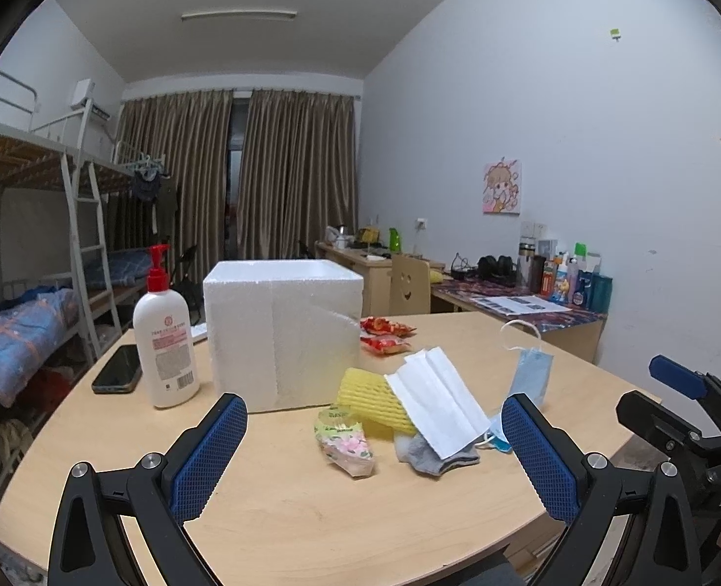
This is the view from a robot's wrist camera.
At which pixel can you see the phone, and how far away, in inches?
119,371, 13.7 inches
What's the camera depth reading for the white foam box?
12.5 inches
Judging by depth only, is the surface at 436,76 nearer to the viewer than the surface at 174,309? Yes or no?
No
Compare the depth of the blue face mask at 532,378 and the surface at 277,77; which is closer to the camera?
The blue face mask at 532,378
Point to a white face mask.
438,400
